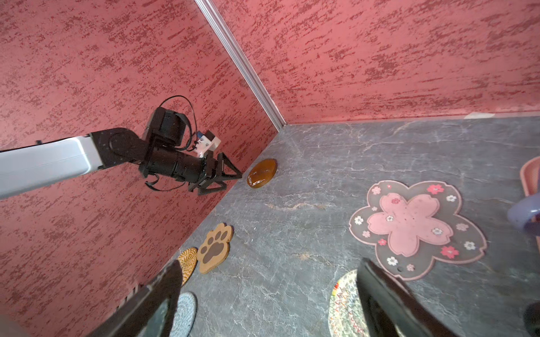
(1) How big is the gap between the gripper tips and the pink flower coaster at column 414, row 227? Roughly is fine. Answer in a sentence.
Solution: The distance from the fingertips to the pink flower coaster at column 414, row 227 is 28 centimeters.
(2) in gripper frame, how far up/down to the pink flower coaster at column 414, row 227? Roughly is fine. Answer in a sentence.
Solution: The up/down offset of the pink flower coaster at column 414, row 227 from the tool axis, in gripper coordinates, is 11 centimeters down.
